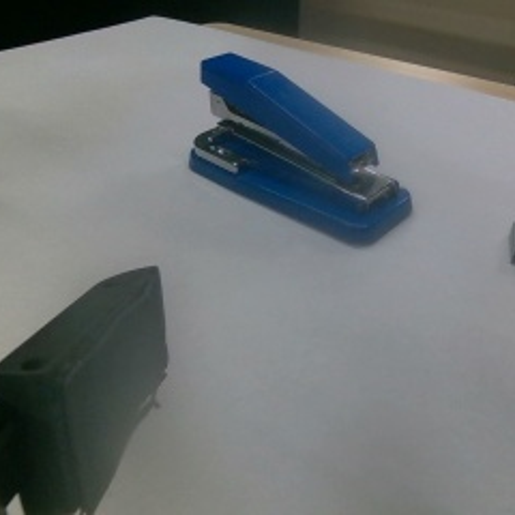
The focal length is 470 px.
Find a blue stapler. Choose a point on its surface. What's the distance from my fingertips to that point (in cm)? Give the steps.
Where the fingertips would meet: at (358, 284), depth ≈ 11.2 cm
Blue stapler: at (282, 153), depth ≈ 24.9 cm
Ahead = object depth - fingertip depth = 24.9 - 11.2 = 13.7 cm
Right of the fingertips ≈ -3.0 cm
Down from the fingertips ≈ -6.2 cm
Straight-line distance = sqrt(ahead^2 + right^2 + down^2) = sqrt(13.7^2 + (-3.0)^2 + (-6.2)^2) = 15.3 cm
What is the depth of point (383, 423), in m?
0.152
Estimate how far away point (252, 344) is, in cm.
17.8
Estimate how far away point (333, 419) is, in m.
0.154
